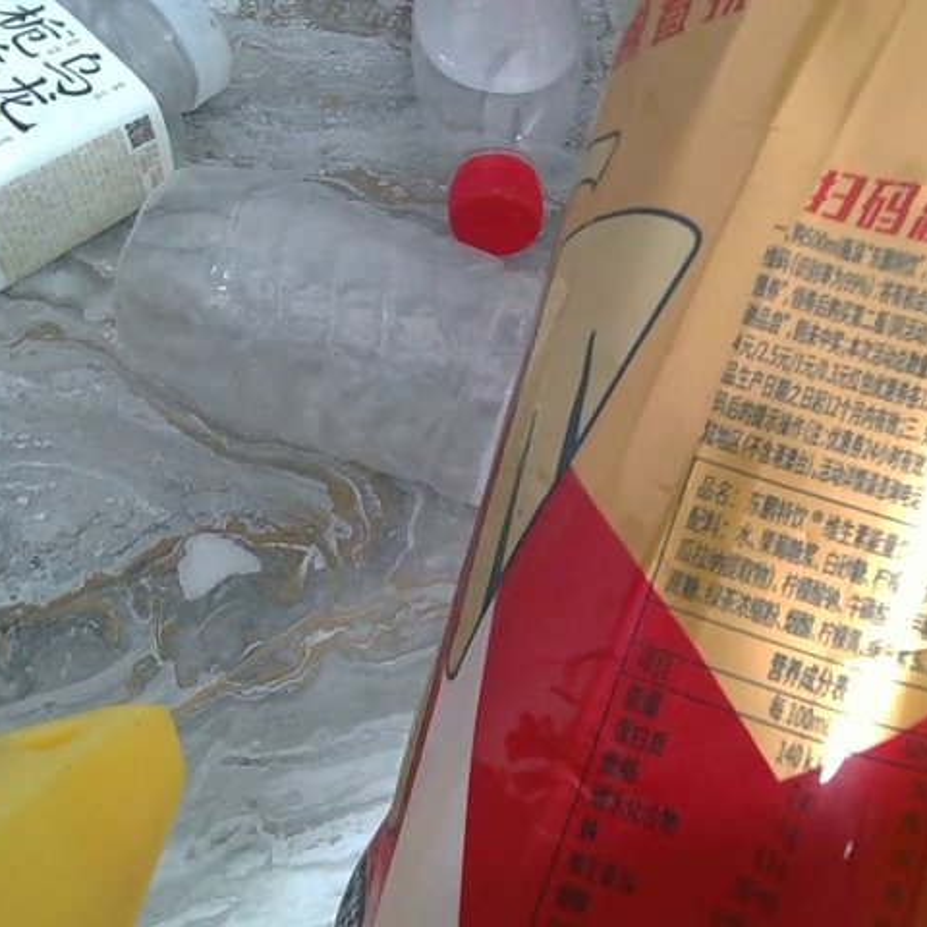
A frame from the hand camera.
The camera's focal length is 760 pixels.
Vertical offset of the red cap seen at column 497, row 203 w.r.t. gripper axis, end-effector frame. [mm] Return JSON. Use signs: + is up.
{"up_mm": 42}
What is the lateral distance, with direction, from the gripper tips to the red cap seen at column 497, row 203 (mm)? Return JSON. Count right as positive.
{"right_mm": -19}
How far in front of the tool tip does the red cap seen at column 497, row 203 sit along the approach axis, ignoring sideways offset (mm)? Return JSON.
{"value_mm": 188}
